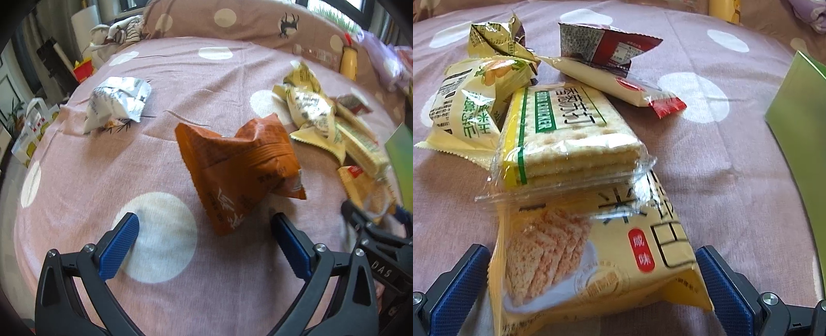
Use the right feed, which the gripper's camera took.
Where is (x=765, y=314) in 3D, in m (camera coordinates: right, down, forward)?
(0.051, 0.047, 0.059)

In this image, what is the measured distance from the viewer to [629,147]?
0.090 m

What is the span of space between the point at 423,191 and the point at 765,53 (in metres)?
0.449

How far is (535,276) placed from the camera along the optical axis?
71 millimetres

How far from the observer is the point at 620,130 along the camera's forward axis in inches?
3.85

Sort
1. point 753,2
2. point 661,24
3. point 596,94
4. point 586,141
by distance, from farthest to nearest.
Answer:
point 753,2 → point 661,24 → point 596,94 → point 586,141

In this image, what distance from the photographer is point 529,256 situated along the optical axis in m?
0.075

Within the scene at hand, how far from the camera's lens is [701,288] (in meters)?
0.076

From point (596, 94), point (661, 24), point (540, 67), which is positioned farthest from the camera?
point (661, 24)

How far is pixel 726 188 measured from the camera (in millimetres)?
137

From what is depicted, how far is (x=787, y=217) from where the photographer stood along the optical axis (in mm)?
129

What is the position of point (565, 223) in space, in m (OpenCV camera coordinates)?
(-0.019, 0.020, 0.084)

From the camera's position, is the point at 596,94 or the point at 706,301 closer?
the point at 706,301

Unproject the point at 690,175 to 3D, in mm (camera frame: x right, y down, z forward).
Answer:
(42, 4, 140)

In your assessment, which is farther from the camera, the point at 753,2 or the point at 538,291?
the point at 753,2

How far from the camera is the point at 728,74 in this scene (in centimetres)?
22.7

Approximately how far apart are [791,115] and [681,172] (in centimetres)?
10.9

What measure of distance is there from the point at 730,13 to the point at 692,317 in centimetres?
50.1

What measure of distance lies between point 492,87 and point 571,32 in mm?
61

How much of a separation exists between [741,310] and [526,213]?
86mm

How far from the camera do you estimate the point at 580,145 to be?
0.088 meters

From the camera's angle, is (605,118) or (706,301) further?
(605,118)

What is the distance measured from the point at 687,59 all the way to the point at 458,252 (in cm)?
26.0
